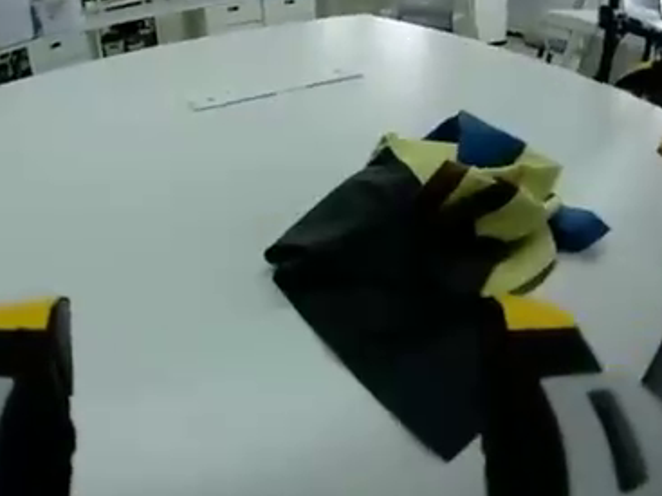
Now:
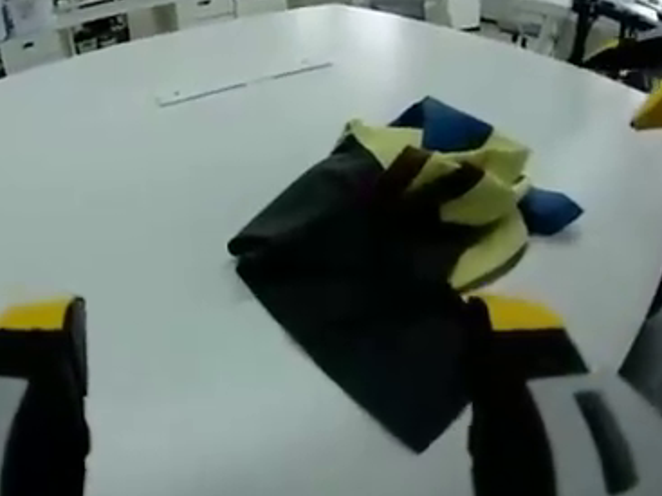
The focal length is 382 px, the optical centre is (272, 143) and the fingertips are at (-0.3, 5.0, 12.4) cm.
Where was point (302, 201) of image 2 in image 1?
[338, 211]
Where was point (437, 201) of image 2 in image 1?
[473, 215]
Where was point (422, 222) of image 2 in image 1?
[458, 236]
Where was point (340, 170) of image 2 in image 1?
[376, 182]
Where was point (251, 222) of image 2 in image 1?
[289, 231]
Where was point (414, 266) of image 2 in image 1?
[448, 279]
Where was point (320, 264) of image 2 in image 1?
[356, 274]
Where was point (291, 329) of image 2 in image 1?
[326, 337]
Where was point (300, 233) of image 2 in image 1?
[337, 244]
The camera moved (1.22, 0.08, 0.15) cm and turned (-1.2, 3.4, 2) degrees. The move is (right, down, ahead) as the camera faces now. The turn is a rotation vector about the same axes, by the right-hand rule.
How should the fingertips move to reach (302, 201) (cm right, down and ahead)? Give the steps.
In image 1: (338, 211)
Lens distortion: too large to triangulate
Estimated depth ≈ 27.9 cm
Right of the camera = (x − centre x) × depth / focal length = (302 − 272) × 27.9 / 382 = 2.2 cm
Down from the camera = (y − centre y) × depth / focal length = (201 − 143) × 27.9 / 382 = 4.2 cm
From the fingertips = (right, down, depth) − fingertips = (2.2, 4.2, 27.9) − (-0.3, 5.0, 12.4) = (2.5, -0.8, 15.5) cm
Between the fingers? no
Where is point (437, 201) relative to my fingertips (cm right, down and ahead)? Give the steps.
In image 1: (473, 215)
Lens distortion: too large to triangulate
Estimated depth ≈ 23.3 cm
Right of the camera ≈ 10.8 cm
Down from the camera ≈ 3.8 cm
From the fingertips = (right, down, depth) − fingertips = (10.8, 3.8, 23.3) − (-0.3, 5.0, 12.4) = (11.1, -1.2, 10.9) cm
Between the fingers? no
